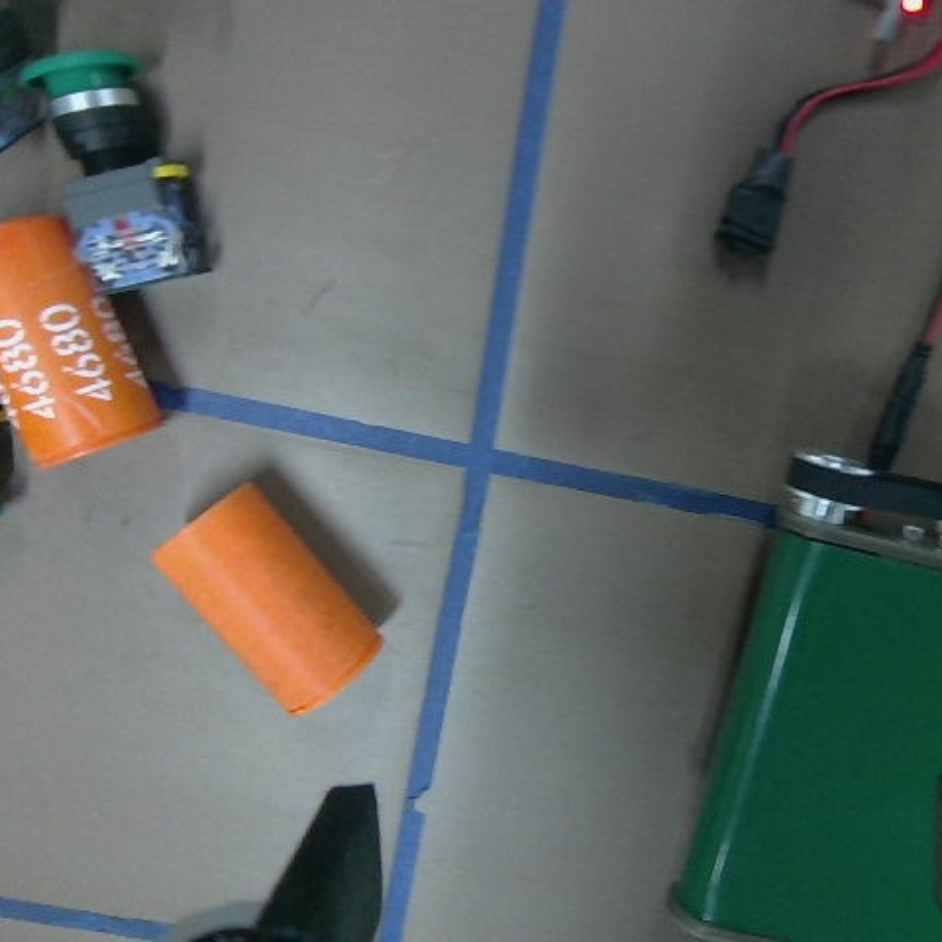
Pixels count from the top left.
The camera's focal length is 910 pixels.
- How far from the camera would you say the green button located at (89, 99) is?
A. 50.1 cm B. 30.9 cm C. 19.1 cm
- B. 30.9 cm
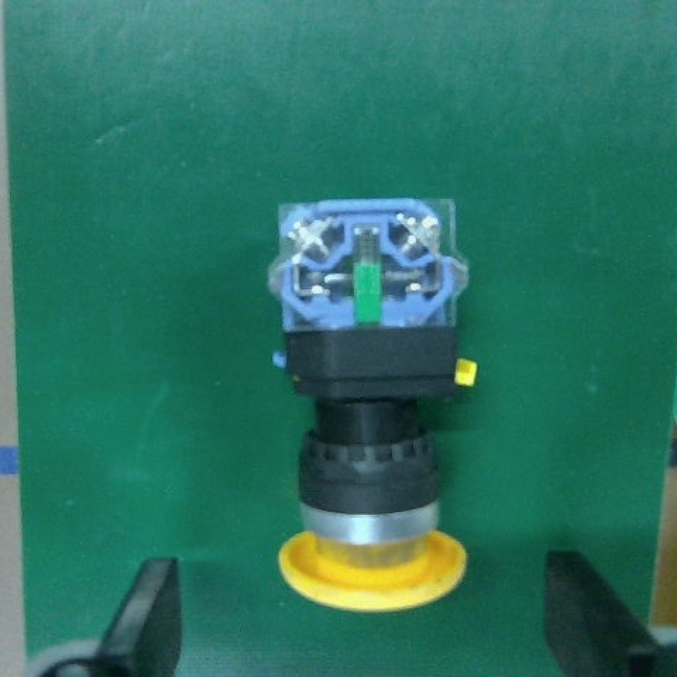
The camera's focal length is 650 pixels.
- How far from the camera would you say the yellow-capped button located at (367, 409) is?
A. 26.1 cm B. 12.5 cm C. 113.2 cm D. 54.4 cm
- B. 12.5 cm
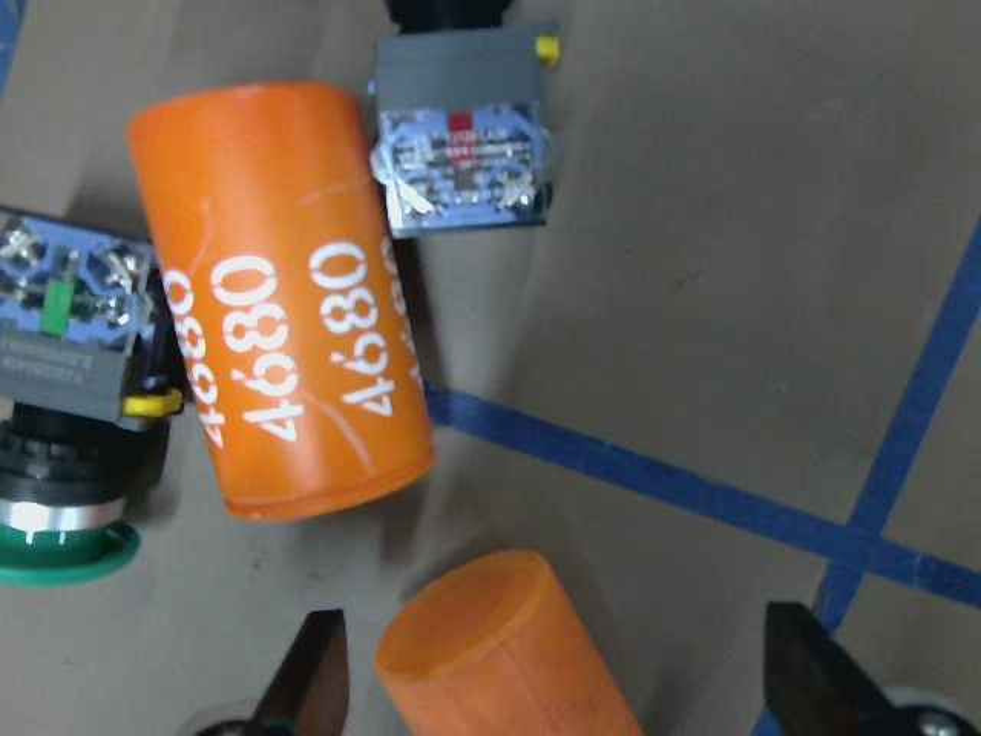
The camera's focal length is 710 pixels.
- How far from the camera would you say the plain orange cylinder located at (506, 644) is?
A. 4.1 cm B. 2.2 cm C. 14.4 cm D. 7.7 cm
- C. 14.4 cm
